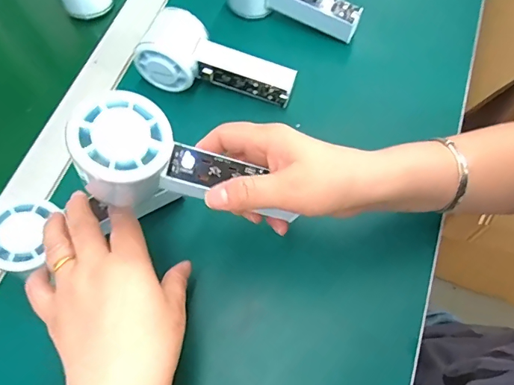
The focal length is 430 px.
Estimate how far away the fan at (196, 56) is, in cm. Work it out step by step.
Edge pixels: (147, 31), (284, 107)
Real size: about 15.4 cm
Apparent size = sqrt((284 - 147)^2 + (107 - 31)^2) = 157 px
Distance from the camera = focal length * real size / apparent size = 430 * 15.4 / 157 = 42.2 cm
